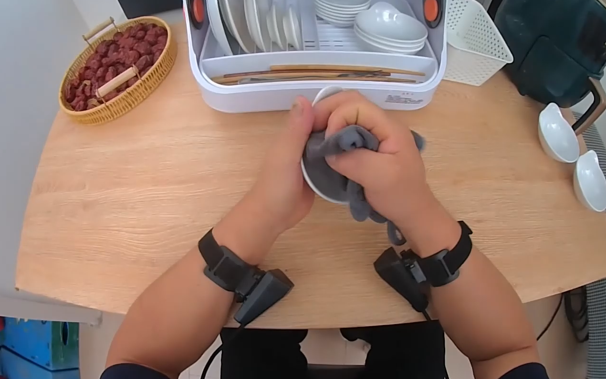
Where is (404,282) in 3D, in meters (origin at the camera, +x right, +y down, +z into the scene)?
(0.112, 0.100, 0.294)

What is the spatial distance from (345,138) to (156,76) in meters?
0.410

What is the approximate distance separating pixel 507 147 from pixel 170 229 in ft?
1.821

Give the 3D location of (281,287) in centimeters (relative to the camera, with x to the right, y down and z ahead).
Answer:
(-2.2, 10.0, 28.9)

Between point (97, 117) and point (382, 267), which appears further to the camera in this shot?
point (97, 117)

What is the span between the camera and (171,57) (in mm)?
471

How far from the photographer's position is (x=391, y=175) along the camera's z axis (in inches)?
8.77

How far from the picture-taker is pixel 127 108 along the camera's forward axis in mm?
443

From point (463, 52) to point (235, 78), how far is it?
36.2 centimetres

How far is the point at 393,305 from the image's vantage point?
1.056ft

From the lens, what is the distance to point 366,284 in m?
0.331

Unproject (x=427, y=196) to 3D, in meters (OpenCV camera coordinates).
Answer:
(0.110, 0.005, 0.244)

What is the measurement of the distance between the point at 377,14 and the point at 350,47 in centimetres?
7.4

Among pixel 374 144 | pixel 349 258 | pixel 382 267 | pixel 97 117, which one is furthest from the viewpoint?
pixel 97 117

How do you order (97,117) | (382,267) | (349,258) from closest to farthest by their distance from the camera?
(382,267) < (349,258) < (97,117)

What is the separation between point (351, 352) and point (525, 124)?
93.8cm

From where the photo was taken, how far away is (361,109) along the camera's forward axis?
230 mm

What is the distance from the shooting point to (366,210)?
0.266 metres

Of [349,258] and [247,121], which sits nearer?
[349,258]

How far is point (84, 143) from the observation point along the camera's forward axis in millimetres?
424

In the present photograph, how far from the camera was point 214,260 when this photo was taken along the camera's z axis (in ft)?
0.904

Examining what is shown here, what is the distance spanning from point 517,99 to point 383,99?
1.084ft
